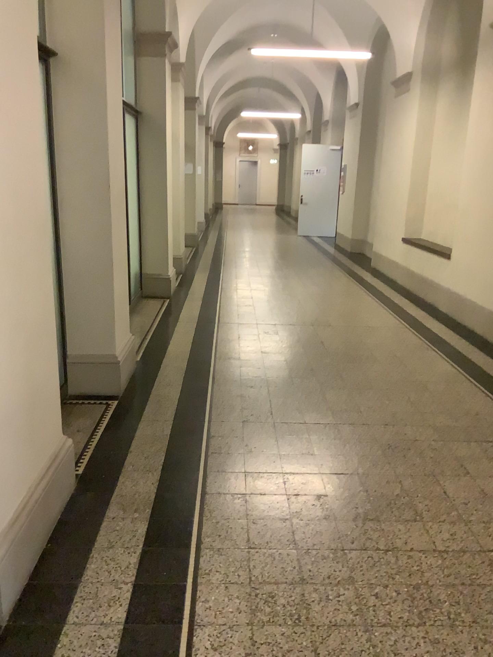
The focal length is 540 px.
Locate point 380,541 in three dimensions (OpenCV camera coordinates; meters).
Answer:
(0.58, 0.95, 2.35)

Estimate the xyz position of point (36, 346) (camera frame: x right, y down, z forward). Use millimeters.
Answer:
(-833, 100, 2164)

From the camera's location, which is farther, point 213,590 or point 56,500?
point 56,500

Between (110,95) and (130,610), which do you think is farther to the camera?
(110,95)

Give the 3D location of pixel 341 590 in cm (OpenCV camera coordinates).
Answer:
(36, 102, 205)

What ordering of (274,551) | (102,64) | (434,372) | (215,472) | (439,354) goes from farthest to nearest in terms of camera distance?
(439,354)
(434,372)
(102,64)
(215,472)
(274,551)

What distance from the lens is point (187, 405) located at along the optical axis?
11.9ft

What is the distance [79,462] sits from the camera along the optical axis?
286cm

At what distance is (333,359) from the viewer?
4559mm

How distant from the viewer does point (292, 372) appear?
4.27 meters

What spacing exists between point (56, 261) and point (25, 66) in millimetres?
1814

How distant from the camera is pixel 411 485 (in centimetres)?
279

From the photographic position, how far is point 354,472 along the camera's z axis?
2.89m

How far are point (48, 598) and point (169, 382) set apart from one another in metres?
2.11

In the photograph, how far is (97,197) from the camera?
3.51 metres

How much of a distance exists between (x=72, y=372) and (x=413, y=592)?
2.59 metres

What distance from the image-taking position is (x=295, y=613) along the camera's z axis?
6.32 ft

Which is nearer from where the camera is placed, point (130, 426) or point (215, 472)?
point (215, 472)

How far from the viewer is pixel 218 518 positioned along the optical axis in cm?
246

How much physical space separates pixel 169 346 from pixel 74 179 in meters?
1.73

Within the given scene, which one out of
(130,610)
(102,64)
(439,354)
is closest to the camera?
(130,610)

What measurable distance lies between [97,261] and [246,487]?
1804 mm

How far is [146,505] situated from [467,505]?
154 centimetres
